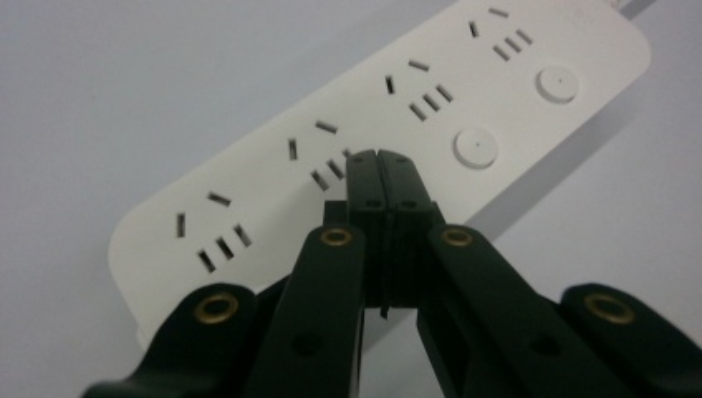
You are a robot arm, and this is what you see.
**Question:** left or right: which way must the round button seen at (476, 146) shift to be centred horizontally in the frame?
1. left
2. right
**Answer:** 1

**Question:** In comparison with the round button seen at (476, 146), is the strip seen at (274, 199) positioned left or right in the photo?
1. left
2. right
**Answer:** 1

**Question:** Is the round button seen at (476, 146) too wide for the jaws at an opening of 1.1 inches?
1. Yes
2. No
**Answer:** 2

